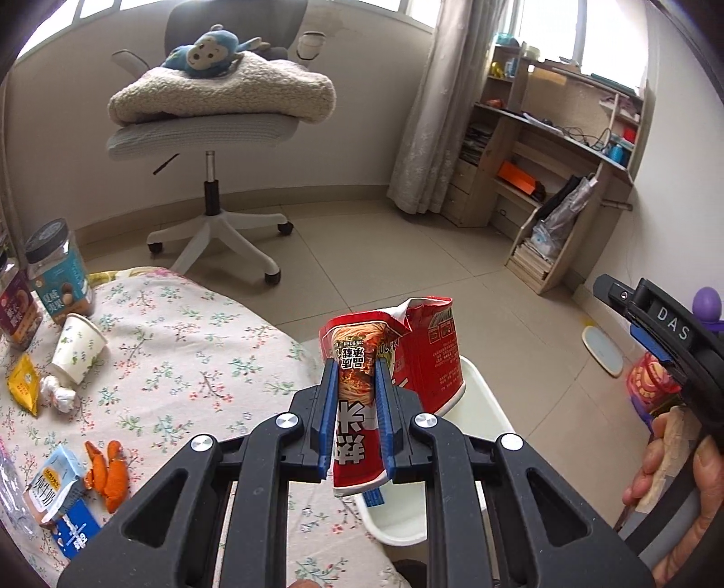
For the spot at (531, 190) versus the spot at (505, 336), closer to the camera is the spot at (505, 336).
The range from the camera to the spot at (249, 231) is 42 in.
The spot at (148, 175) is at a depth of 34 in.
Looking through the camera, the spot at (310, 145) is about 47 in away.
Measured in 3D, the distance from the spot at (310, 145) to the spot at (585, 272) is 62 in.
The camera is separated from the spot at (585, 272) by 44 in.
